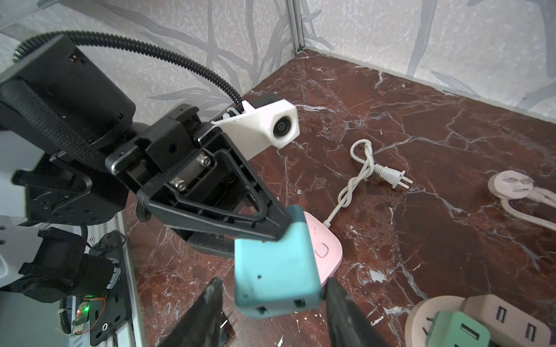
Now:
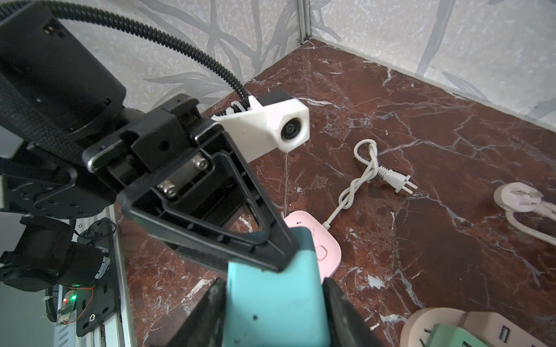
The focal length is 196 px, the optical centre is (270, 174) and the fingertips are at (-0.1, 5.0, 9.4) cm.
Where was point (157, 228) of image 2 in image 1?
[173, 217]
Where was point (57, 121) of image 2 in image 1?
[80, 134]
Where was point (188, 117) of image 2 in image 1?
[191, 123]
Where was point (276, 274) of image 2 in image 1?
[274, 242]
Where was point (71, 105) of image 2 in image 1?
[89, 121]
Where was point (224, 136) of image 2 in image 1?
[223, 137]
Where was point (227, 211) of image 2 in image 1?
[230, 204]
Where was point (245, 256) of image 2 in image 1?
[247, 230]
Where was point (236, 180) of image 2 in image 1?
[236, 172]
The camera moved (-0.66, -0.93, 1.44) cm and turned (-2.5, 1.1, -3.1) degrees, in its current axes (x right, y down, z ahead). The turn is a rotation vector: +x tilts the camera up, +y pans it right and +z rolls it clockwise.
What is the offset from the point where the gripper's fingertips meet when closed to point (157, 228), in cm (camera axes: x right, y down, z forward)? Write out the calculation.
Same point in image 1: (173, 217)
Lens distortion: small
With the camera's turn undone = (173, 217) rotated by (2.5, -1.1, 3.1) degrees = (167, 203)
Parallax in y = 203 − 228 = -25 px
Pixels from centre = 203 − 174 = 29 px
Depth = (focal length × move down − pixels from centre × move ahead) / parallax = (196 × (-0.93) − 29 × 1.44) / (-25) = (-182.28 − 41.76) / (-25) = -224.04 / (-25) = 9.0 cm
Right of the camera ≈ -5.2 cm
Down from the camera ≈ 2.3 cm
From the fingertips = (right, down, depth) − fingertips = (-5.2, 2.3, 9.0) − (-0.1, 5.0, 9.4) = (-5.1, -2.7, -0.4) cm
Between the fingers? no
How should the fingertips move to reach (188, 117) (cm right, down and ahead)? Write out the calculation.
Same point in image 1: (191, 123)
Lens distortion: small
With the camera's turn undone = (191, 123) rotated by (2.5, -1.1, 3.1) degrees = (189, 109)
Parallax in y = 109 − 117 = -8 px, too small to triangulate
Depth by eye ≈ 11.9 cm
Right of the camera ≈ -5.0 cm
Down from the camera ≈ -3.3 cm
From the fingertips = (right, down, depth) − fingertips = (-5.0, -3.3, 11.9) − (-0.1, 5.0, 9.4) = (-4.9, -8.3, 2.5) cm
Between the fingers? no
